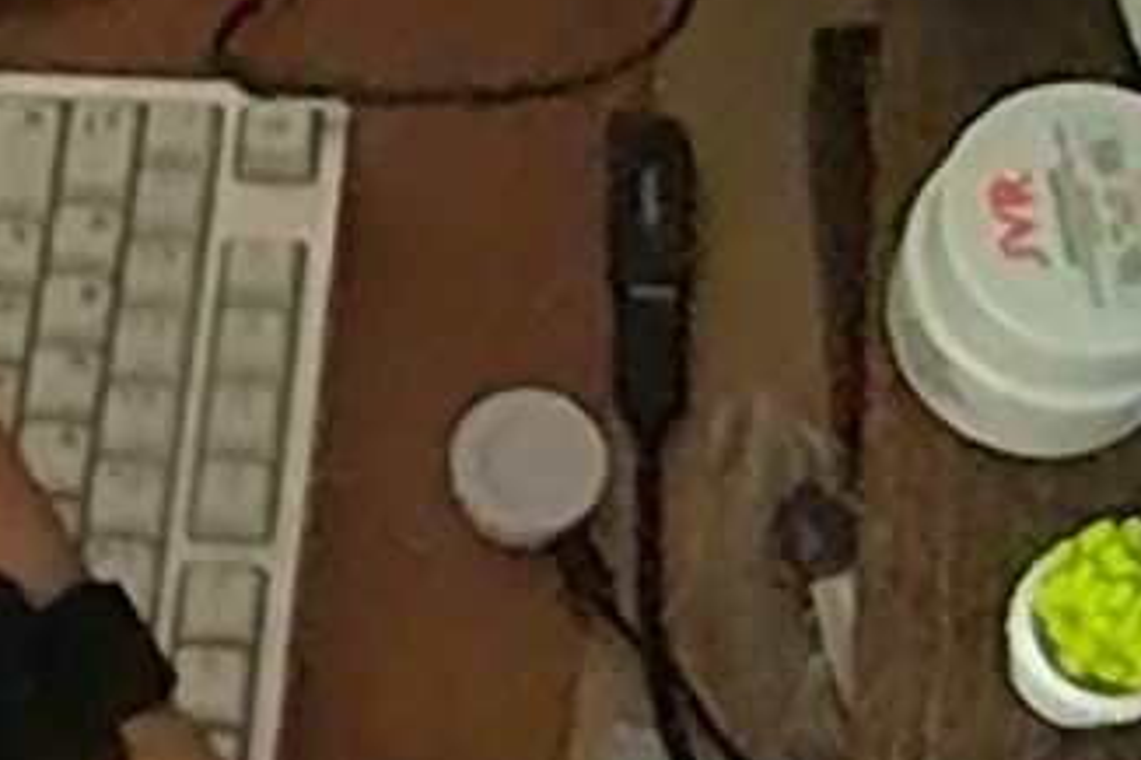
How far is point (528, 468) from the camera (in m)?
0.621
